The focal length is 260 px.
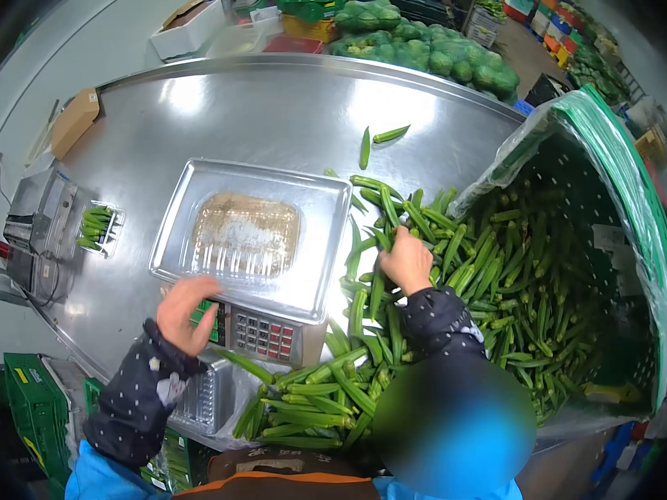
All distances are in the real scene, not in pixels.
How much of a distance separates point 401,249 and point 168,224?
1.391 feet

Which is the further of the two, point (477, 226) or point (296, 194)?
point (477, 226)

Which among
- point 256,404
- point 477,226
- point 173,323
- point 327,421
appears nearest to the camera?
point 173,323

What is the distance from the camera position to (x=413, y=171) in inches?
22.87

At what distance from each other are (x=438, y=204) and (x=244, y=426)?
618 millimetres

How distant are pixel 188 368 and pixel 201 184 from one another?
33.2cm

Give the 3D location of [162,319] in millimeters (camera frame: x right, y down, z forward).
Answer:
(-196, 81, 240)

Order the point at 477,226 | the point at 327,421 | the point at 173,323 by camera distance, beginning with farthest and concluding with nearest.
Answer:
the point at 477,226 → the point at 327,421 → the point at 173,323

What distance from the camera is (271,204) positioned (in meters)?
0.427

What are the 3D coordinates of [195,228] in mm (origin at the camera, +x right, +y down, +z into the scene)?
(-249, -39, 415)

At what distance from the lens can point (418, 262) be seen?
15.53 inches

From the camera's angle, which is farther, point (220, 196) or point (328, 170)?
point (328, 170)

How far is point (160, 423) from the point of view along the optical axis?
19.9cm

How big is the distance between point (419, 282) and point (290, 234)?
21.8 cm

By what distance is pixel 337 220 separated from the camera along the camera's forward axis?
0.413 metres

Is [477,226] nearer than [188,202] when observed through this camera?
No

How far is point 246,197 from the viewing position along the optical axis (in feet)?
1.408

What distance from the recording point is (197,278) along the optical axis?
11.41 inches

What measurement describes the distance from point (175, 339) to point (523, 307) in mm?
625

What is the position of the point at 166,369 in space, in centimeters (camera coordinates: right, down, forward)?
(-18.4, 13.4, 21.7)

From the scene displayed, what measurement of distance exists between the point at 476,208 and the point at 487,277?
0.484ft

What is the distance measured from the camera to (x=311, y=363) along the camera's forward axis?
430 mm

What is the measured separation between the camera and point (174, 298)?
252mm
